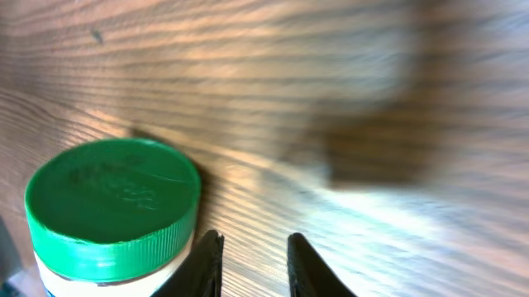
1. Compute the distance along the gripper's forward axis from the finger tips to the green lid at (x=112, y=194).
About 1.8 cm.
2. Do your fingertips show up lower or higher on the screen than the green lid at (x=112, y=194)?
Lower.
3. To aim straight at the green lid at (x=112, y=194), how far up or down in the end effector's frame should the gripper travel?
Up: 0.9 cm.
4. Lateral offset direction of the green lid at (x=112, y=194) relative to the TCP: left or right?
Left.
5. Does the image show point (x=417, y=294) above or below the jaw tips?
Below.
